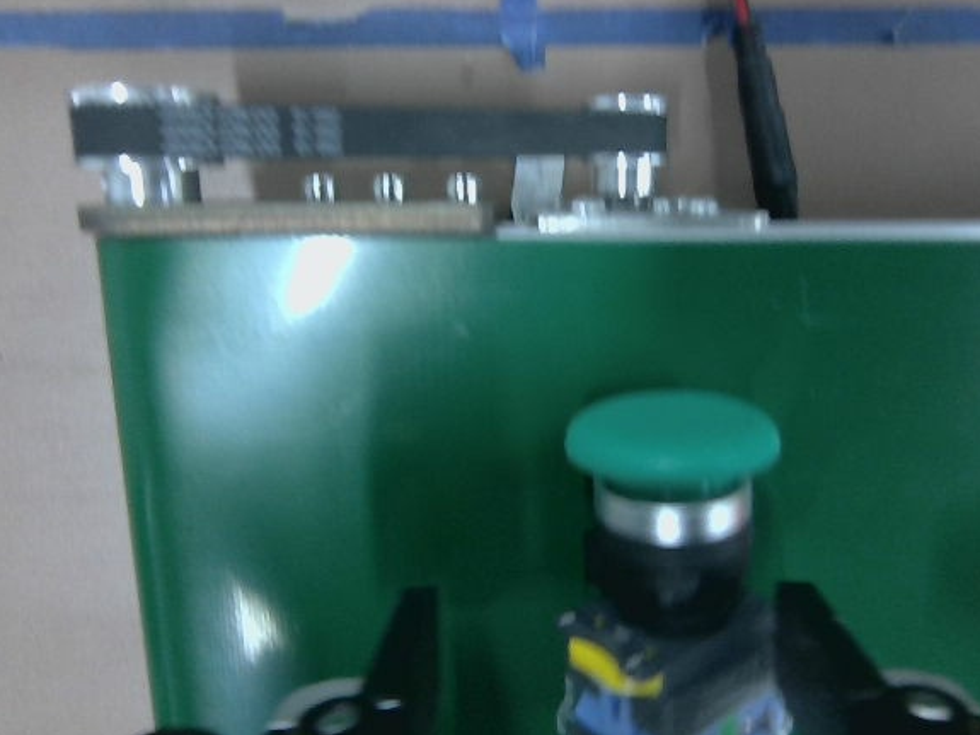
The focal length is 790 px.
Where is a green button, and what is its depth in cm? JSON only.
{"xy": [651, 444], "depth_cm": 14.7}
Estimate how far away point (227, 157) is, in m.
0.154
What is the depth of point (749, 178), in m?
0.226
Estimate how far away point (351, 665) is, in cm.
13.4
